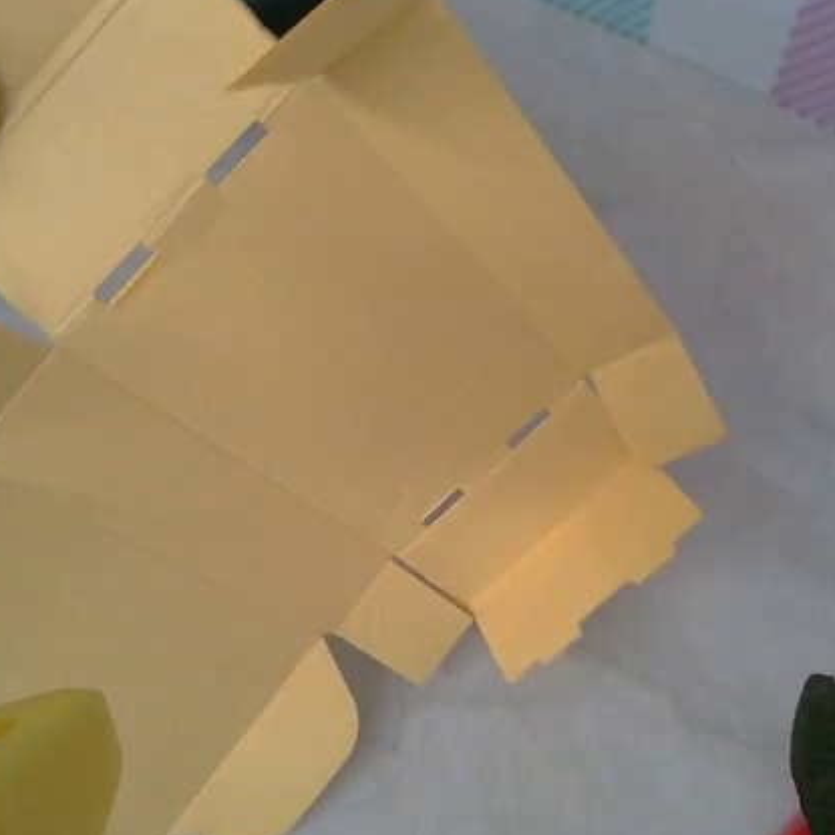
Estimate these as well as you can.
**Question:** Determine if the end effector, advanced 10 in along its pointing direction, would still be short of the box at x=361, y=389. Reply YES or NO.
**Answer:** NO

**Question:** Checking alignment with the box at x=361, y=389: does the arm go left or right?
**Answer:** left

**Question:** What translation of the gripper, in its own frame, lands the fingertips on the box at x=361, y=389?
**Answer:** 1.2 in left, then 1.1 in down, then 6.5 in forward

